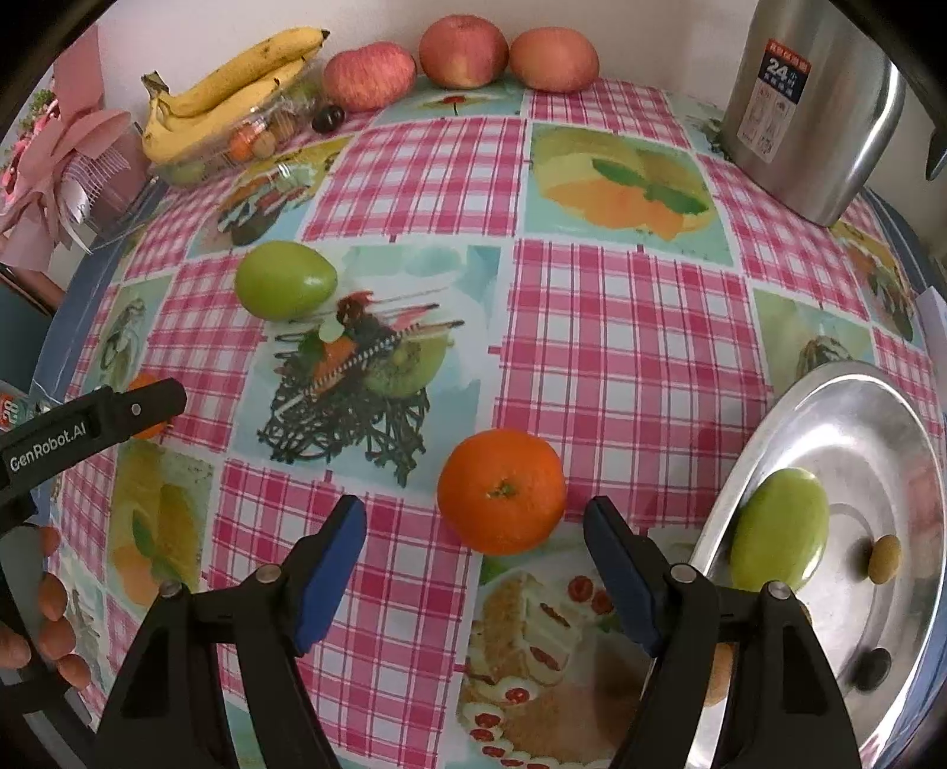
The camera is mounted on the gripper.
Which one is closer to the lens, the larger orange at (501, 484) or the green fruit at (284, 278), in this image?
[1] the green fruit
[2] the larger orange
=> [2] the larger orange
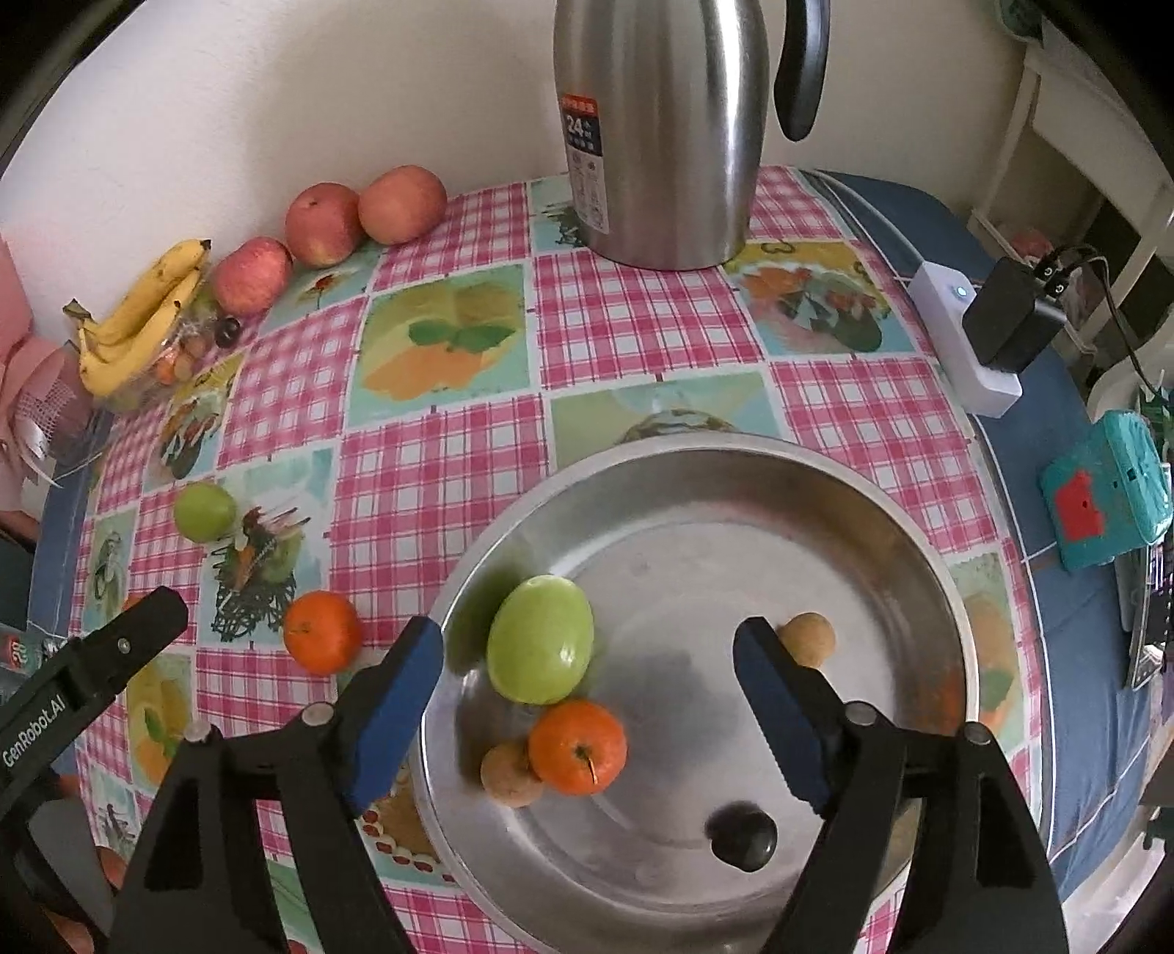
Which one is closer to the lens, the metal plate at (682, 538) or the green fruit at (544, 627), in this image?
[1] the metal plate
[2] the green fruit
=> [2] the green fruit
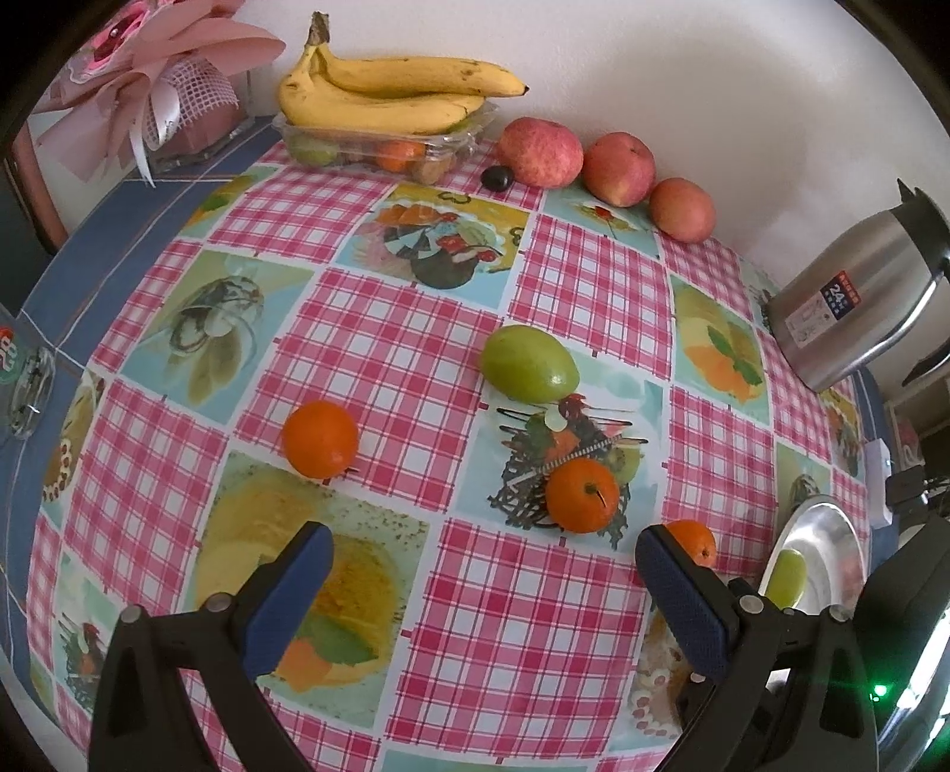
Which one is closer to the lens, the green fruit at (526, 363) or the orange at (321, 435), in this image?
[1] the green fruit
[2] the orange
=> [2] the orange
